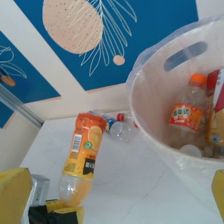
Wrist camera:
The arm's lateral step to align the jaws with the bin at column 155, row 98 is 6.4 centimeters right.
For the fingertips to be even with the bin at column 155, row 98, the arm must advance 25.2 centimeters.
